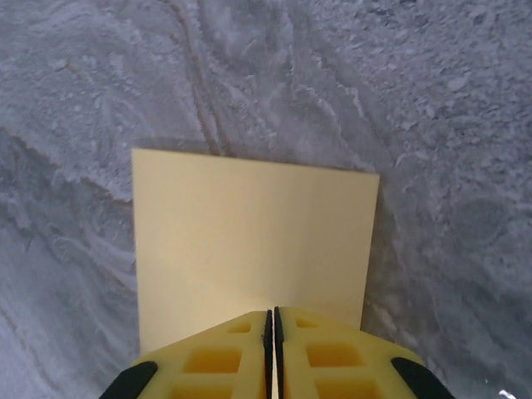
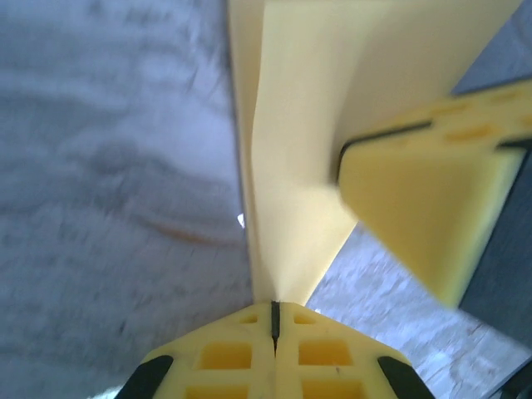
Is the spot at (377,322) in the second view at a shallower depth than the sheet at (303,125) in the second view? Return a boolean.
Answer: false
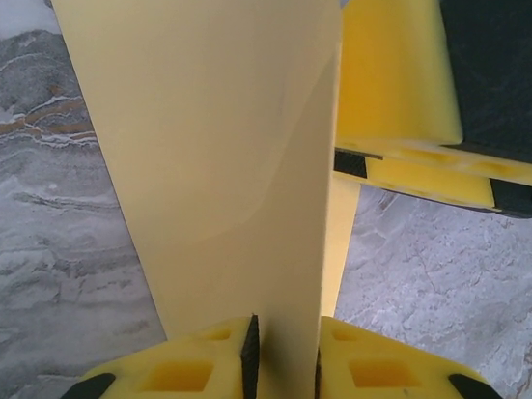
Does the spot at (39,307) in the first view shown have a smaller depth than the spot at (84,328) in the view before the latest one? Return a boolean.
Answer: false
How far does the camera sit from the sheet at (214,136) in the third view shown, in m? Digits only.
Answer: 0.116
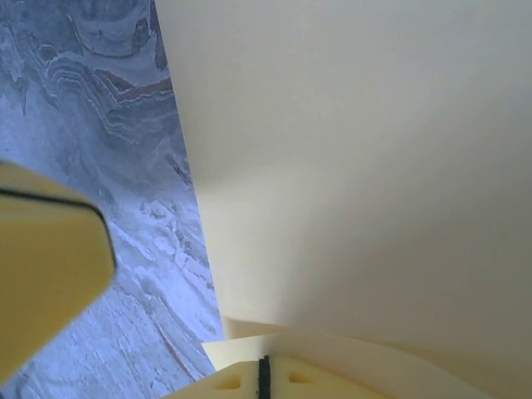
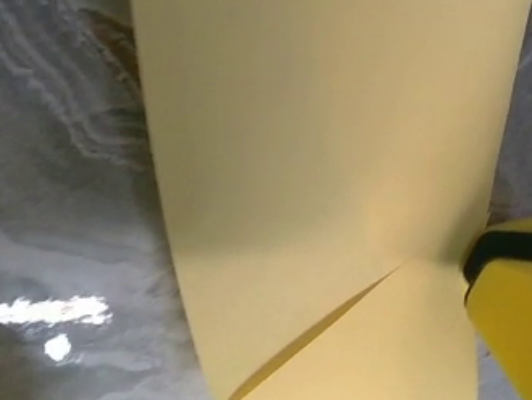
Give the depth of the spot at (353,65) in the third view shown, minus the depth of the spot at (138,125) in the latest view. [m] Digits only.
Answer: -0.023
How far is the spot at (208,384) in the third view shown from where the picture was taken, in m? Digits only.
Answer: 0.062
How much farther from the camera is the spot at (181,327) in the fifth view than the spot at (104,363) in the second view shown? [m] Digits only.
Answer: 0.038
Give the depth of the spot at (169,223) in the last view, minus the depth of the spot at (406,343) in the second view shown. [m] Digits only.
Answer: -0.044
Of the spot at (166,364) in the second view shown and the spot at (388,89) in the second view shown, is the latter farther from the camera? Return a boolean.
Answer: true
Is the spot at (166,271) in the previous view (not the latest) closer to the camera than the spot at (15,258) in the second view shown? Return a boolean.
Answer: false
